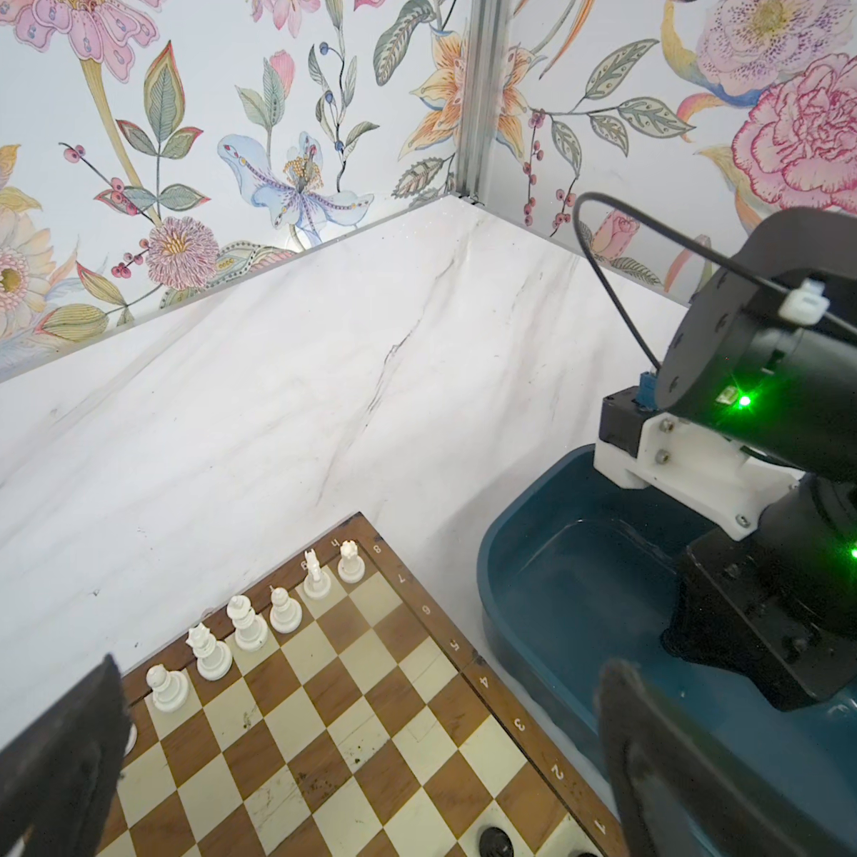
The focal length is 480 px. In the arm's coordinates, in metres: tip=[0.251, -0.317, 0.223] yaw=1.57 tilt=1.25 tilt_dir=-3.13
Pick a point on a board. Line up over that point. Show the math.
Board: at (336, 786)
Where the gripper would land: (372, 837)
Offset right in the image ≈ -0.018 m
Offset up in the image ≈ 0.019 m
Image right, in the arm's axes = (cos(yaw), sin(yaw)) = (cos(1.57), sin(1.57)) = (0.001, 1.000)
Image up, in the arm's axes = (-sin(yaw), cos(yaw)) = (-1.000, 0.001)
Move = offset right · image right + offset up · image up = -0.018 · (0.001, 1.000) + 0.019 · (-1.000, 0.001) = (-0.019, -0.018) m
Target = tip + move = (0.251, -0.317) + (-0.019, -0.018) = (0.232, -0.335) m
Length of the move = √((-0.019)² + (-0.018)²) = 0.026 m
Lined up before moving (within 0.02 m)? 0.026 ≥ 0.02, so no
